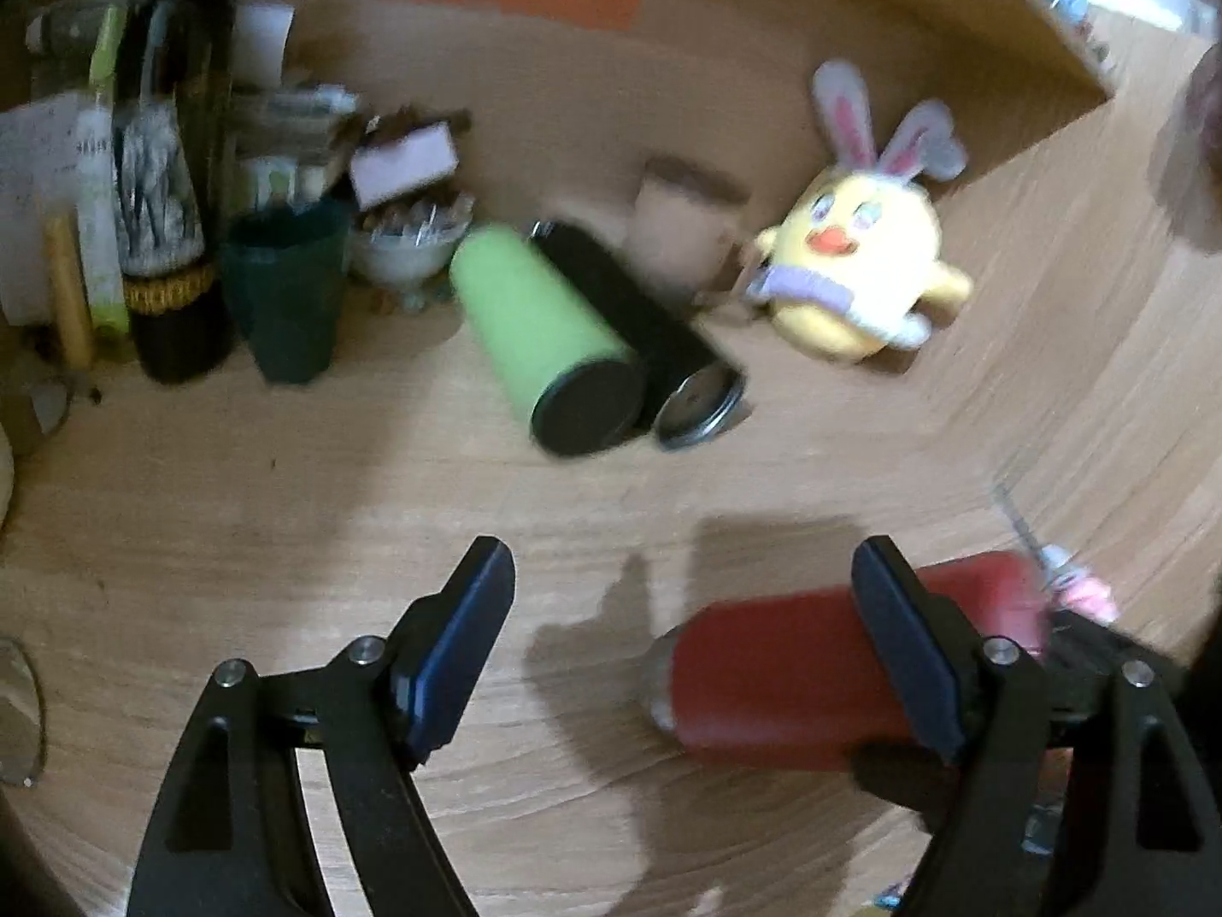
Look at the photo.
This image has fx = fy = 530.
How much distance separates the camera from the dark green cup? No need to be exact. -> 179 mm
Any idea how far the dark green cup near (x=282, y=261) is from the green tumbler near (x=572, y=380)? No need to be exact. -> 152 mm
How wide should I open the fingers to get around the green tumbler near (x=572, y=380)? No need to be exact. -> 63 mm
